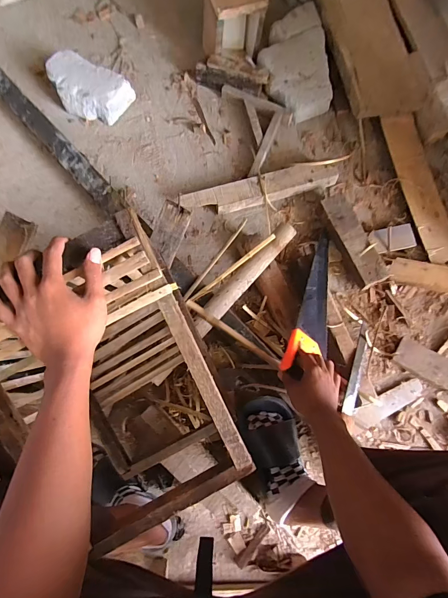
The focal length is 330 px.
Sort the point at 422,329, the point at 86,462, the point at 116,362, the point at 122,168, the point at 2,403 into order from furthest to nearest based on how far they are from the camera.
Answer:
the point at 122,168, the point at 422,329, the point at 116,362, the point at 2,403, the point at 86,462

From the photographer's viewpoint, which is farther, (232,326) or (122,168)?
(122,168)

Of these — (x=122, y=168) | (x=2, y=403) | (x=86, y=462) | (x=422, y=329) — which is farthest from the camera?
(x=122, y=168)

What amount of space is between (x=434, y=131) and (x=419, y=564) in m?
1.016

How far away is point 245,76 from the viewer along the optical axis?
945 millimetres

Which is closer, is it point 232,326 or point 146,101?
point 232,326

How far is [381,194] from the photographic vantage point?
0.939 metres

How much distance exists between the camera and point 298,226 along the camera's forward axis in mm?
892

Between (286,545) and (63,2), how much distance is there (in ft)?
5.115

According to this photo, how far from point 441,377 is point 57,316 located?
2.648 feet

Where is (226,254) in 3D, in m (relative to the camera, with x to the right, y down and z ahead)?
(0.001, -0.103, 0.851)

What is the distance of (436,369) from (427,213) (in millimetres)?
389

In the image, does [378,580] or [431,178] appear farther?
[431,178]

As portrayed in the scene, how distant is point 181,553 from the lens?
2.099ft

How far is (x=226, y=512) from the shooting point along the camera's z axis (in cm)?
67.1

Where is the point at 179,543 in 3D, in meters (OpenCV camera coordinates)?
(-0.098, 0.533, 0.645)

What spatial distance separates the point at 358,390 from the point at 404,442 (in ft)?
0.589

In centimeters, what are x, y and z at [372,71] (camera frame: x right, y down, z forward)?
(37.8, -57.5, 98.6)

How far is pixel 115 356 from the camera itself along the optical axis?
0.680 meters

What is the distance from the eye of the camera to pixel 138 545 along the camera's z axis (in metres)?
0.528

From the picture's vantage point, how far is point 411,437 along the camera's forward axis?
75.1 centimetres

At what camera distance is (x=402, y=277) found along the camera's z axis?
867 millimetres
